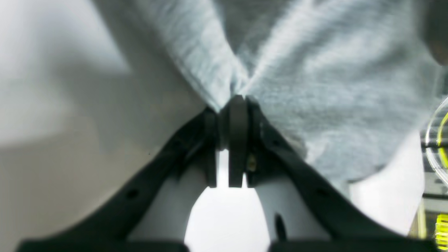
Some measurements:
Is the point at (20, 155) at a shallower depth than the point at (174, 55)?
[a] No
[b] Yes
[b] Yes
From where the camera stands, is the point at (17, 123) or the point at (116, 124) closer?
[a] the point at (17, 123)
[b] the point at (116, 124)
[a] the point at (17, 123)
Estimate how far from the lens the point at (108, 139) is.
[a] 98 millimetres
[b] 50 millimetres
[a] 98 millimetres
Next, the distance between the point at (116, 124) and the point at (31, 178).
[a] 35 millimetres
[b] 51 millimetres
[a] 35 millimetres
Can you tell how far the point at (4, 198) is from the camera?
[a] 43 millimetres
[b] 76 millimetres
[b] 76 millimetres
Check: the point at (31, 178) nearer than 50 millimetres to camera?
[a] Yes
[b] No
[b] No
